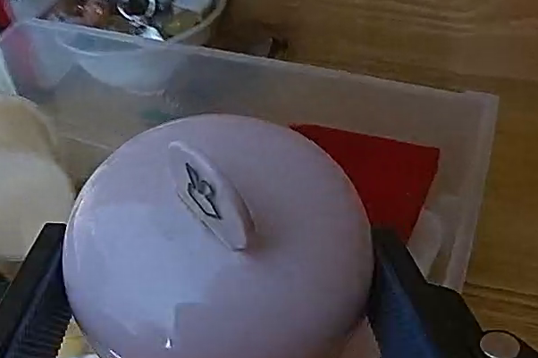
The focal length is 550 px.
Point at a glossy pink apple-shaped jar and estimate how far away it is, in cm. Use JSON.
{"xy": [216, 242], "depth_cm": 9.0}
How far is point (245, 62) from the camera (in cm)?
24.3
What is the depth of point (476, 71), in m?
0.326
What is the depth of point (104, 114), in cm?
33.4
